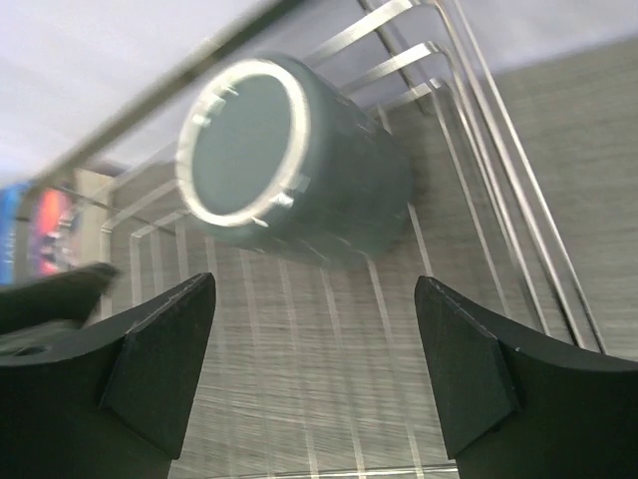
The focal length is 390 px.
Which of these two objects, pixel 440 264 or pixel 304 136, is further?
pixel 440 264

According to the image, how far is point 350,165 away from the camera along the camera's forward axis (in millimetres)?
164

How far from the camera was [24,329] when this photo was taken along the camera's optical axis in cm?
20.2

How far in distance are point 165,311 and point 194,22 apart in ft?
0.542

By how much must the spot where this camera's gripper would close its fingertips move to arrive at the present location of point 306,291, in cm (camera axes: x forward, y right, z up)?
(11.8, -0.7, -1.8)

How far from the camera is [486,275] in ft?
0.691

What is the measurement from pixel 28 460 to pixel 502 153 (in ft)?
0.750

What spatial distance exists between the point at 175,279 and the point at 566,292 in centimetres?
28.8

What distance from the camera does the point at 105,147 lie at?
0.781ft

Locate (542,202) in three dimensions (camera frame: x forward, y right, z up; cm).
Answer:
(20.2, 11.6, 1.9)

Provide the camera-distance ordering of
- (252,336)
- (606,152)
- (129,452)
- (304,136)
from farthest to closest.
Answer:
1. (252,336)
2. (606,152)
3. (304,136)
4. (129,452)

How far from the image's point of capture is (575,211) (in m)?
0.194

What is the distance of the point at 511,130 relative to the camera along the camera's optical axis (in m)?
0.216

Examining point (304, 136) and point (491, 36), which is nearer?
point (304, 136)

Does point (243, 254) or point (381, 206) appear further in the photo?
point (243, 254)

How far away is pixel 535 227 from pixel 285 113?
0.468 ft

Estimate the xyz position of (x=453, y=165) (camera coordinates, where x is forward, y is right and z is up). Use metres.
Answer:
(0.229, 0.078, 0.044)

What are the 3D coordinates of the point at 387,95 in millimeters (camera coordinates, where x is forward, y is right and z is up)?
(253, 43, 93)

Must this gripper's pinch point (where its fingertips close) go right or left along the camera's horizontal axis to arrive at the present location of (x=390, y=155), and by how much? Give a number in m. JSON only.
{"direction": "right", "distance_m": 0.038}

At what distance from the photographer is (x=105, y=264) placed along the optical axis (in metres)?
0.217

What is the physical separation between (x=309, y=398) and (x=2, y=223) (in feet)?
1.496

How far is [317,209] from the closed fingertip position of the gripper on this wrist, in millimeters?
32

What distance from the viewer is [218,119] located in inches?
6.82

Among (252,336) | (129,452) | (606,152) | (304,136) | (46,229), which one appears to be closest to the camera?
(129,452)

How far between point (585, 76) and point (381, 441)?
22.8cm

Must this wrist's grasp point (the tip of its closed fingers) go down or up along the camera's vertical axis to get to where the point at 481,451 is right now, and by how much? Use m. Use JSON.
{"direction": "down", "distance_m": 0.030}

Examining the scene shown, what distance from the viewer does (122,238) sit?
38.9 centimetres
